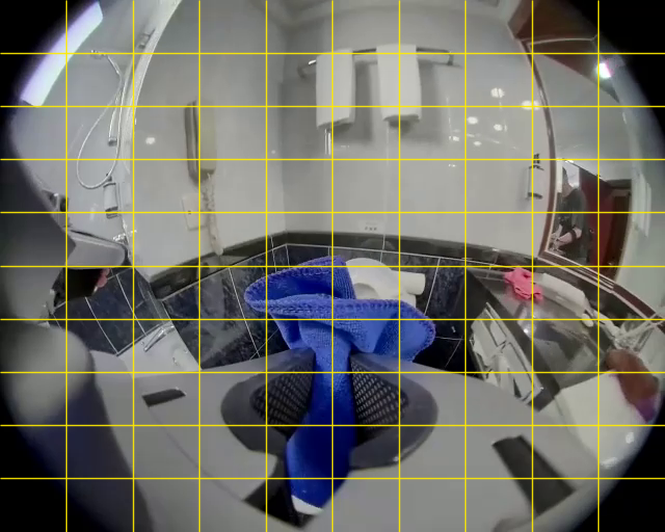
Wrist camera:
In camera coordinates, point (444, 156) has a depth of 405 mm.
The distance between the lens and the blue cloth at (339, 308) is 86 mm.
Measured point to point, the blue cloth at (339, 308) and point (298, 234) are 676 mm apart.
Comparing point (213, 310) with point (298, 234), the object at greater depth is point (298, 234).
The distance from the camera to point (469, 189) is 415 mm.
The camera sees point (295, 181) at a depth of 622 mm.
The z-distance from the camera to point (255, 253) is 570 mm.
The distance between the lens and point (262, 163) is 514 mm.
